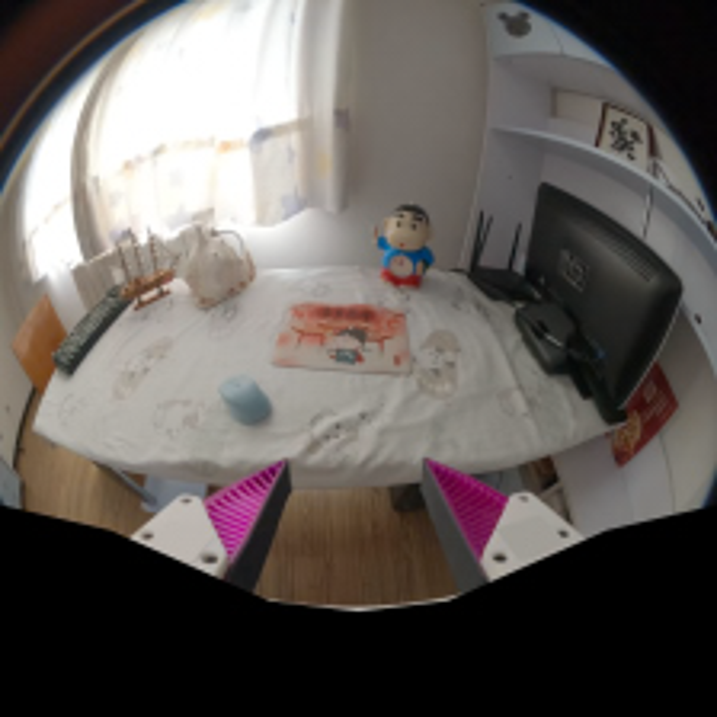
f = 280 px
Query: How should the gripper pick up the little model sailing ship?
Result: Hold it gently by its hull or base and keep clear of the thin masts.
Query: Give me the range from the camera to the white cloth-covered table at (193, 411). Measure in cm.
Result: 41.0
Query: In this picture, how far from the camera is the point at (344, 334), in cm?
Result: 57.4
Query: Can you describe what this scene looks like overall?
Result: A table stands in a bright room beside a curtained window, with assorted decorations and electronics spread over it. White shelving rises on the right, and two gripper fingers with magenta ribbed insides reach in from the bottom.
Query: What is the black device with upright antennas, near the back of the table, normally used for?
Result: Providing a wireless internet connection
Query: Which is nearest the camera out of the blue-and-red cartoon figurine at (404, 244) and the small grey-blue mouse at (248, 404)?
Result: small grey-blue mouse
